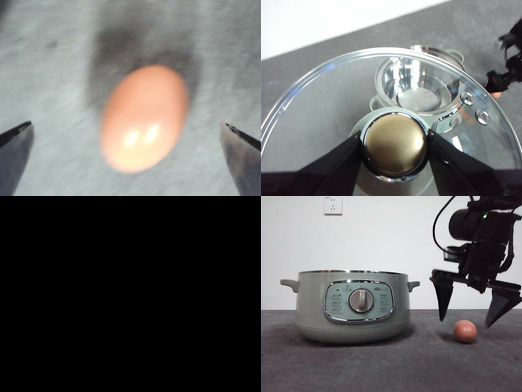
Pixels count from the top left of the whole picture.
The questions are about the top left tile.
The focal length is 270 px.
<question>Along the approach direction, how far must the gripper still advance to reach the egg near (144, 116)? In centimeters, please.</question>
<answer>1.5 centimeters</answer>
<question>how far left right up down to get on the egg near (144, 116)
In centimeters, please.</question>
<answer>right by 0.5 centimeters; up by 0.4 centimeters</answer>
